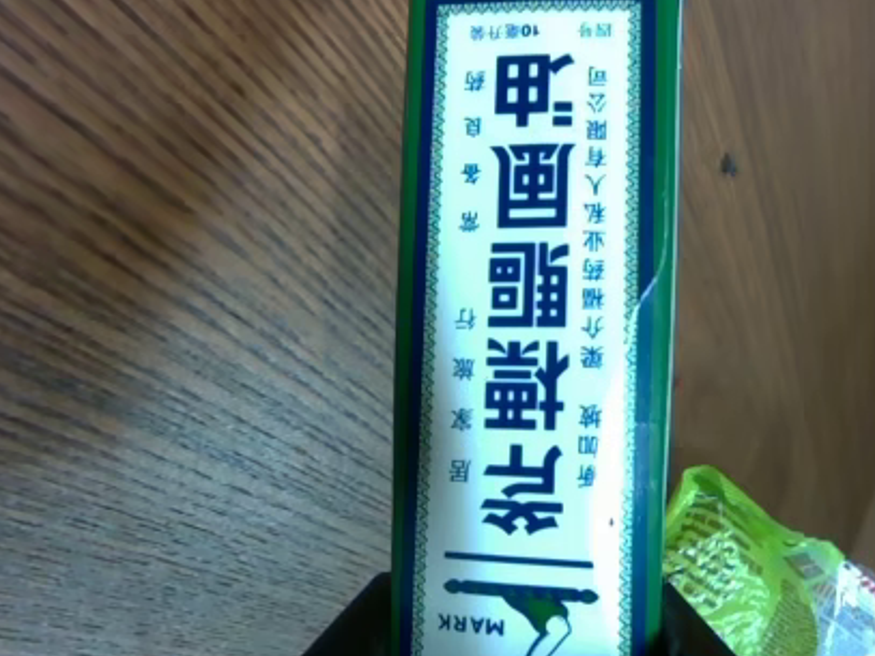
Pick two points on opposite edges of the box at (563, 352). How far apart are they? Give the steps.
True size ≈ 2.9 cm
Edge pixels: (399, 348), (672, 356)
Apparent size = √((672 − 399)² + (356 − 348)²) = 273 px
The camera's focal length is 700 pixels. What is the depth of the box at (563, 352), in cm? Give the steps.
Distance = focal length × true size / apparent size = 700 × 2.9 / 273 = 7.4 cm
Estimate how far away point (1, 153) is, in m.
0.082
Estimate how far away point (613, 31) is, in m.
0.076
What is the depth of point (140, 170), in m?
0.095
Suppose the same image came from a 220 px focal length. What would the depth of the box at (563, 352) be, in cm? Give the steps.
Distance = focal length × true size / apparent size = 220 × 2.9 / 273 = 2.3 cm
